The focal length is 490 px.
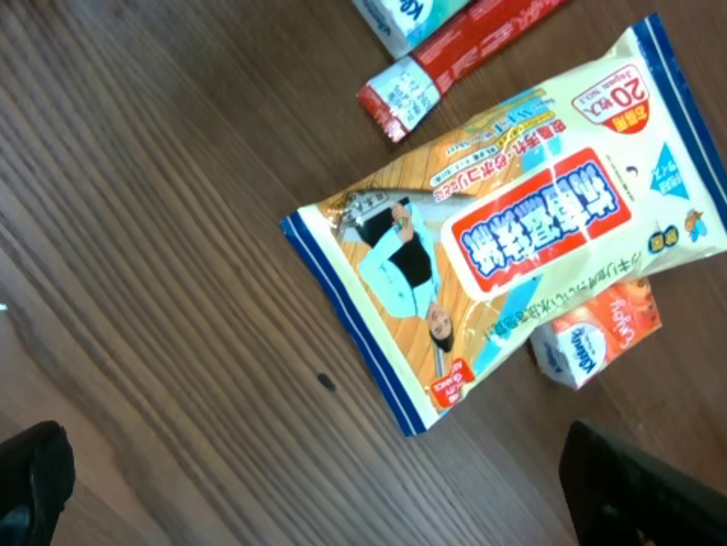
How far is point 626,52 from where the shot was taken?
277 mm

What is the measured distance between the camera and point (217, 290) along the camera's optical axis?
0.249 metres

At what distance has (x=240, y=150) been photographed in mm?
242

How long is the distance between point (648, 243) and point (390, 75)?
157 millimetres

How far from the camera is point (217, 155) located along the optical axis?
239 mm

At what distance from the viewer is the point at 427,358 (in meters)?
0.258

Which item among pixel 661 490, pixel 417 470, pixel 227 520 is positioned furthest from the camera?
pixel 417 470

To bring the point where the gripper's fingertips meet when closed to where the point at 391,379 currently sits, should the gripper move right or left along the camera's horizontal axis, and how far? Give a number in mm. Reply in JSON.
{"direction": "right", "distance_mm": 24}

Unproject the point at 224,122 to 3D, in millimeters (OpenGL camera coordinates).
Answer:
(-69, 75, -238)

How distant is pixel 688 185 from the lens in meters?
0.274

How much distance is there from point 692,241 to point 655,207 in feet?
0.107

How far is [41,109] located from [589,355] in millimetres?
311

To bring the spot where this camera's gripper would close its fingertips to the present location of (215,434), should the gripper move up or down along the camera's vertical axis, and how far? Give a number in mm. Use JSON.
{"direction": "down", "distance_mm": 53}

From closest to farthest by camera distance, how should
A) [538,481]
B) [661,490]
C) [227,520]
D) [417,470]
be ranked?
[661,490]
[227,520]
[417,470]
[538,481]

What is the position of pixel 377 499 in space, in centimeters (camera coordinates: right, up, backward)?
(0.8, -13.7, -29.8)

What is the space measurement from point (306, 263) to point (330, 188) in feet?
0.136

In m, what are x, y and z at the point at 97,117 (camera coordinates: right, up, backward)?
(-0.124, 0.073, -0.219)

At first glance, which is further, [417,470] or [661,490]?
[417,470]

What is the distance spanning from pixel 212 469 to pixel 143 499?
39mm

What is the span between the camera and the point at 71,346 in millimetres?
229

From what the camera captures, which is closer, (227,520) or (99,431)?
(99,431)

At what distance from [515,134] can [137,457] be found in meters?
0.260

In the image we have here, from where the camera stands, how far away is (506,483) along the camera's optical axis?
0.327m

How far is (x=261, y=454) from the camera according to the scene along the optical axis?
0.269m

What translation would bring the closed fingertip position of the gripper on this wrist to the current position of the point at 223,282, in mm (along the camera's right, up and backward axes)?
(-63, 29, -154)

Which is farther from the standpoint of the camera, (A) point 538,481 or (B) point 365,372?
(A) point 538,481

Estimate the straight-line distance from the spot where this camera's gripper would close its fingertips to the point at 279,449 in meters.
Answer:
0.193
